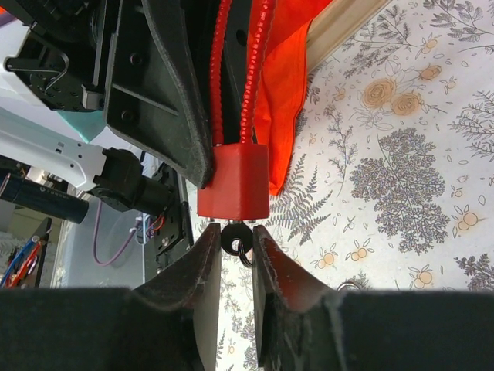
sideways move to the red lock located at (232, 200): Left: 0.002 m.
